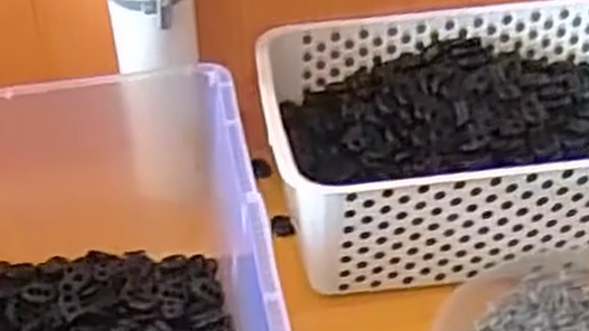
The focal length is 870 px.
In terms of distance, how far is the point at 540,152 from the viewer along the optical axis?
66.4 cm

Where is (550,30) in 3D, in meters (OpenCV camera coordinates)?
(0.201, -0.105, 0.732)

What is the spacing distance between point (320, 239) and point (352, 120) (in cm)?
14.1

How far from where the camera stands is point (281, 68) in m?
0.709

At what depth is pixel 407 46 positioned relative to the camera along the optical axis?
0.716m

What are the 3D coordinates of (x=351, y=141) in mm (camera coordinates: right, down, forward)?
(41, -17, 662)

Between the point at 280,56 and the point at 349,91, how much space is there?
0.061m

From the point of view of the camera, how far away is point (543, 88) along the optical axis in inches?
27.32

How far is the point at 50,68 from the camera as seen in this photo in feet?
2.244

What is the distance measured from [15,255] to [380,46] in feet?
1.132

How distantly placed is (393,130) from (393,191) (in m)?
0.113

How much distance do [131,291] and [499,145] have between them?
28.7cm

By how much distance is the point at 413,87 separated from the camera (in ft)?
2.242

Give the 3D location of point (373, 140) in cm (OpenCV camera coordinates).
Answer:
(5.7, -1.7, 65.6)

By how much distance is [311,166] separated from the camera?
686 mm

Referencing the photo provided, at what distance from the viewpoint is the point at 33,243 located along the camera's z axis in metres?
0.711

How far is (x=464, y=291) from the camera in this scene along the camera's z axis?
22.53 inches

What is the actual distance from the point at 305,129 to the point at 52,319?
0.260 m
